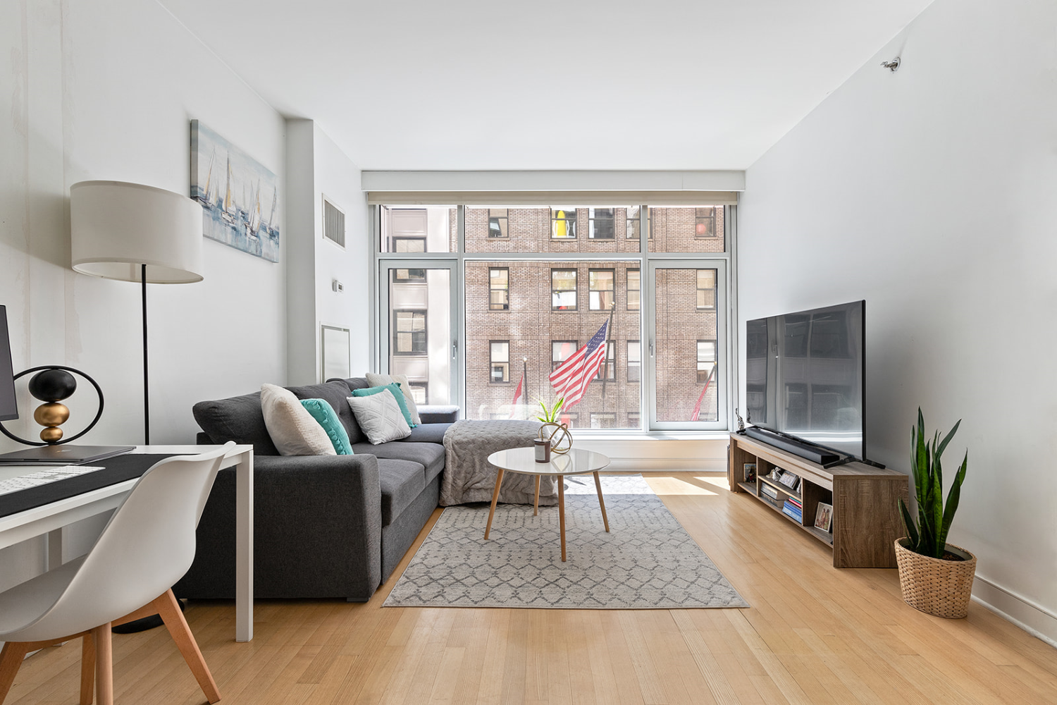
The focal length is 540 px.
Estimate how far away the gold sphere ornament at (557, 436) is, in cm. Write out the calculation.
Edge pixels: (537, 437), (572, 437)
Actual span ≈ 20.7 cm
Span in pixels = 572 - 537 = 35 px
Distance from the camera = focal length * actual span / span in pixels = 540 * 20.7 / 35 = 319.4 cm
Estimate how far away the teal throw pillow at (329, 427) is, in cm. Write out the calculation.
Edge pixels: (311, 398), (351, 454)
Actual span ≈ 35.9 cm
Span in pixels = sqrt((351 - 311)^2 + (454 - 398)^2) = 69 px
Distance from the camera = focal length * actual span / span in pixels = 540 * 35.9 / 69 = 281.0 cm
